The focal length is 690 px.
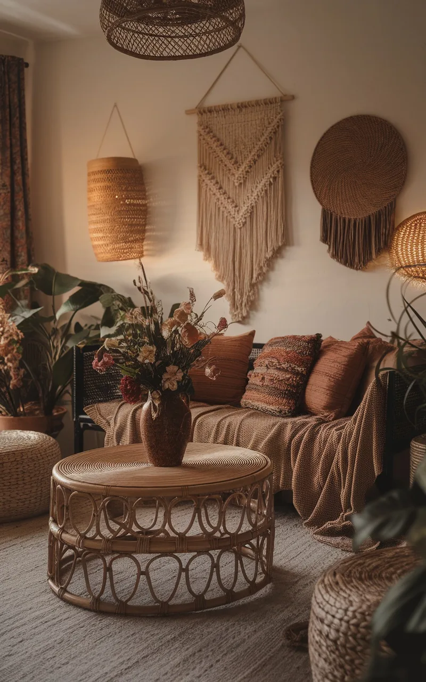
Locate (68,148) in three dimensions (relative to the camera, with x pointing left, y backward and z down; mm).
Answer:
(971, -4652, -1289)

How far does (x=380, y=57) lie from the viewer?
3.55 meters

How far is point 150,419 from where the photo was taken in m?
2.43

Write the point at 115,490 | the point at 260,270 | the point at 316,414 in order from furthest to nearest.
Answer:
the point at 260,270 > the point at 316,414 > the point at 115,490

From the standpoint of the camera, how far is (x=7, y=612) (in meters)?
2.24

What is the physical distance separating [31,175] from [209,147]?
4.68 ft

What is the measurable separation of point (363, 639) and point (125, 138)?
3676 mm

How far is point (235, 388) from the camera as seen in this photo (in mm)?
3729

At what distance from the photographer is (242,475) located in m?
2.29

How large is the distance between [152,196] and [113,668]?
3.06 m

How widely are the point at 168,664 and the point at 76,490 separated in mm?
625

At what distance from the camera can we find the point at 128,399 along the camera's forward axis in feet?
7.92

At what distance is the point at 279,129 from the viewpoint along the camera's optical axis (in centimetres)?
385

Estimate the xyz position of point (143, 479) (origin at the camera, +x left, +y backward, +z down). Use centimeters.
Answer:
(22, -224, 45)

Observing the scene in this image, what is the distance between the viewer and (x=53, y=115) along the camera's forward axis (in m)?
4.68

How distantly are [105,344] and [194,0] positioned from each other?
1230 mm

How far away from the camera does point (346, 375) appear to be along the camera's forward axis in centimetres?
324

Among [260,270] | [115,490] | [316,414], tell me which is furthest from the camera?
[260,270]

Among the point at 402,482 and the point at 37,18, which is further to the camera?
the point at 37,18

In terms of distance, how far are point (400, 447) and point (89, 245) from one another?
256cm

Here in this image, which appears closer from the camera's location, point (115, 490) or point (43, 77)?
point (115, 490)

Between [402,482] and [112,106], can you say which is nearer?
[402,482]

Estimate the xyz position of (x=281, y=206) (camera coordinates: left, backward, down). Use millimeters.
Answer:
(-386, -3875, -752)
